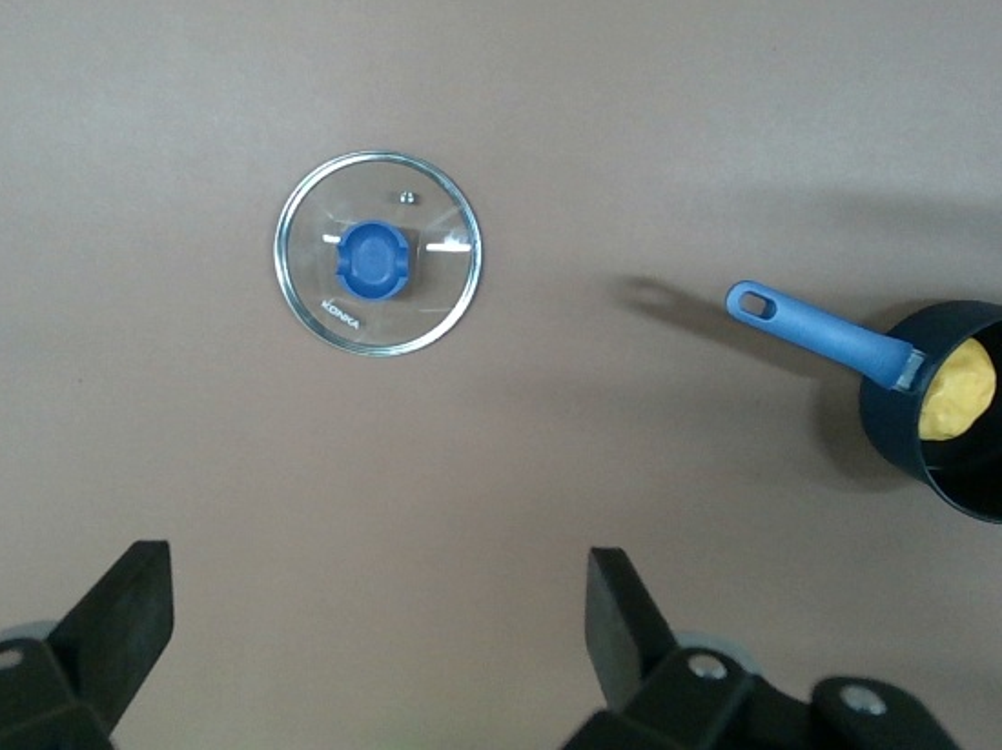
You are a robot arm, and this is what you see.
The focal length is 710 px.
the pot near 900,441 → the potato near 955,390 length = 2.4 in
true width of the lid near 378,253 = 6.8 in
